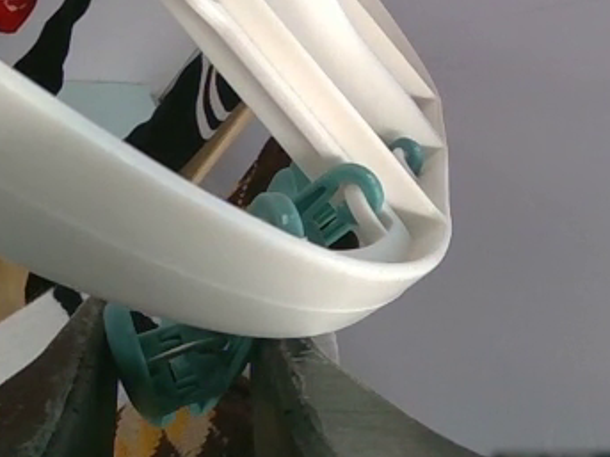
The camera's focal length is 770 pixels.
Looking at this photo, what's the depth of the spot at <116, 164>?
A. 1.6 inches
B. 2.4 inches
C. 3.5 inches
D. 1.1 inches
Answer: C
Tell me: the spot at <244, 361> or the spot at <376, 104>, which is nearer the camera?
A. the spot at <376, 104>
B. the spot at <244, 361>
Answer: B
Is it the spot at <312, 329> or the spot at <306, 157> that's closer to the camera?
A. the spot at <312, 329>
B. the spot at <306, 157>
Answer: A
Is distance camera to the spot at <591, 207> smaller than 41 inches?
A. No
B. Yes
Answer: B
